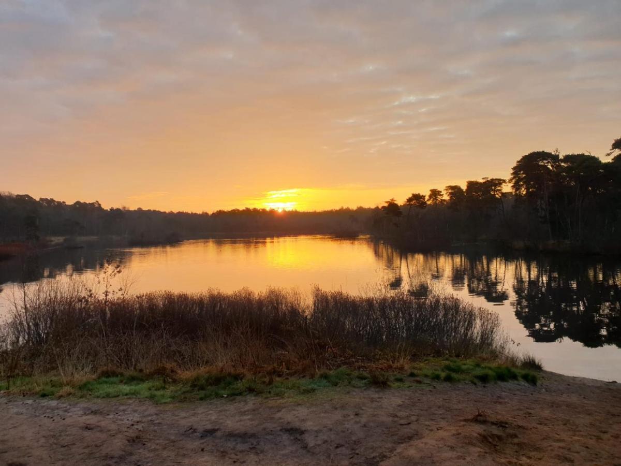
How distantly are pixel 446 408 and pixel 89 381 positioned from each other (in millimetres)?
6368

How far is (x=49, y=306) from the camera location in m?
17.7

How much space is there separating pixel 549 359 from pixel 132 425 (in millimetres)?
14171

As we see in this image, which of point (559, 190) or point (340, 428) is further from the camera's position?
point (559, 190)

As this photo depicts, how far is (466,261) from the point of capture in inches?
1983

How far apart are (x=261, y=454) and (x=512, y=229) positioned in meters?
69.9

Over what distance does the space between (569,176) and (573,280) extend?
2330 cm

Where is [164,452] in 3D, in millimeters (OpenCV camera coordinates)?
(-1743, 2619, 5414)

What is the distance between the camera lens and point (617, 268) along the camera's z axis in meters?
37.9

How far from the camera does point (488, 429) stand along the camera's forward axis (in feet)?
19.5

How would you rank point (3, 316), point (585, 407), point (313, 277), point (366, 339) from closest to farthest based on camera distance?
point (585, 407), point (366, 339), point (3, 316), point (313, 277)

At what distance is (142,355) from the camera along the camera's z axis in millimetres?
11961

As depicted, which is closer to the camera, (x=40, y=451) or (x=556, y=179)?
(x=40, y=451)

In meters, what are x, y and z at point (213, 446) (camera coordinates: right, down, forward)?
(-1.20, 2.64, 5.63)

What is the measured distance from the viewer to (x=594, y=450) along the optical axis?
542cm

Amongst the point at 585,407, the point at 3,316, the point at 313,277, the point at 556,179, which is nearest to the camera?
the point at 585,407

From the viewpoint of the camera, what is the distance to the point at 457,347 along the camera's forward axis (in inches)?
541

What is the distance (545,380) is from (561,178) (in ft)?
171

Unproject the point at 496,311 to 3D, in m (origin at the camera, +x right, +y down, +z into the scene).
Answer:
(9.87, 4.19, 24.09)

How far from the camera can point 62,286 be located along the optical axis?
66.3 feet

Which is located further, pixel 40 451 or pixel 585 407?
pixel 585 407

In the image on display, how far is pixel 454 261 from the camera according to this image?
169 ft

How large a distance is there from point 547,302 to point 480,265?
20.0 meters
